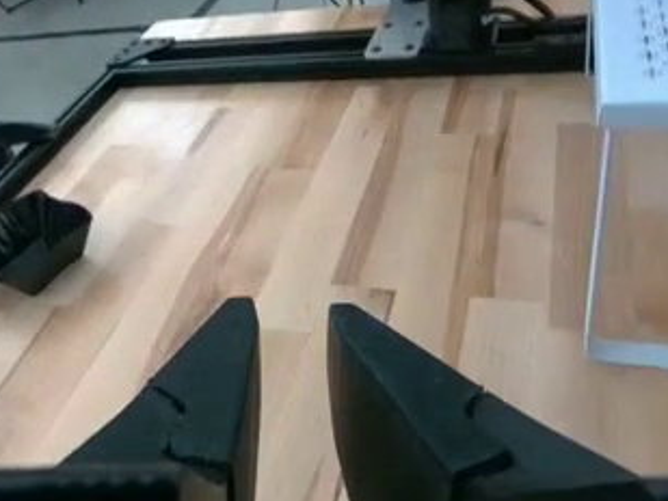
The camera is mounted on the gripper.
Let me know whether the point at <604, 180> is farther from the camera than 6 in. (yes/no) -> Yes.
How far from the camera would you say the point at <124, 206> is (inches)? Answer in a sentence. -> In this image, the depth of the point at <124, 206> is roughly 22.3 in.
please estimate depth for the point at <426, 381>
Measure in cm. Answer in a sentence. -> The distance from the camera to the point at <426, 381> is 8.1 cm.
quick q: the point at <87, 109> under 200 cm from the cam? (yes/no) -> Yes.
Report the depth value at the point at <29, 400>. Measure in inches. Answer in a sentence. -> The distance between the lens and the point at <29, 400> is 16.4 in.
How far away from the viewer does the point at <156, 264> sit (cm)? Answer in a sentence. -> The z-distance from the camera to the point at <156, 264> is 50.0 cm.
